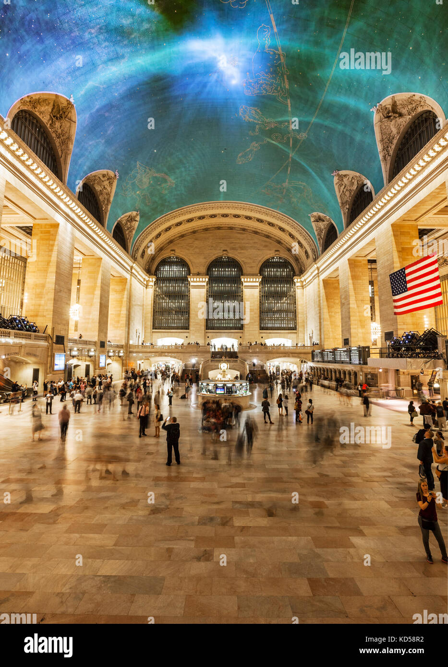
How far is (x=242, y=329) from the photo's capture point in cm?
4078

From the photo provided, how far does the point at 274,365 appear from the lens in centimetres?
3556

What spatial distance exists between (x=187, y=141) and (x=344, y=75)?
39.4 ft

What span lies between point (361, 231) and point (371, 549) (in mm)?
22444

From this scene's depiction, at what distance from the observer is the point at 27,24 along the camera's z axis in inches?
484

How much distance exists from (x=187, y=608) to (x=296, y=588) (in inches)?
42.2

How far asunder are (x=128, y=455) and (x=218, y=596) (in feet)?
16.0

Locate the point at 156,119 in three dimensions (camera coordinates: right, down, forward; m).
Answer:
(-4.43, -14.09, 21.11)

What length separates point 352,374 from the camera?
21.1 m

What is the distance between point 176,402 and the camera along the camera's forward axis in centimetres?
1614

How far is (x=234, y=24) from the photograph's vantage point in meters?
15.6

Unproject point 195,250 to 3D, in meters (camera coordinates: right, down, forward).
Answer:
(-3.72, -10.76, 41.38)

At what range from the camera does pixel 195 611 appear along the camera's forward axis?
9.19 ft

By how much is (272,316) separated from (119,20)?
31537 mm

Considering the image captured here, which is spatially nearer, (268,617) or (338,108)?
(268,617)

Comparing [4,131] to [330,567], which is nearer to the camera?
[330,567]

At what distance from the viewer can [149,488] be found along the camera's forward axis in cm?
551

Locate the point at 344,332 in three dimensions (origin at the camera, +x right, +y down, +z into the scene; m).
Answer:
(9.70, -0.10, 25.89)

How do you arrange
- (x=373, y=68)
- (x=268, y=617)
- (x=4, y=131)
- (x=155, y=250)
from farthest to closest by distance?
1. (x=155, y=250)
2. (x=373, y=68)
3. (x=4, y=131)
4. (x=268, y=617)

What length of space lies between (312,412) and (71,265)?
57.7 feet

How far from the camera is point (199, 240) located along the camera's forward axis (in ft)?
135

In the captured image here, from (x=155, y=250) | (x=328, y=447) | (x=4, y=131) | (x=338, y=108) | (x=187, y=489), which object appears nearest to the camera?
(x=187, y=489)

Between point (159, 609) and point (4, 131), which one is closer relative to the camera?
point (159, 609)
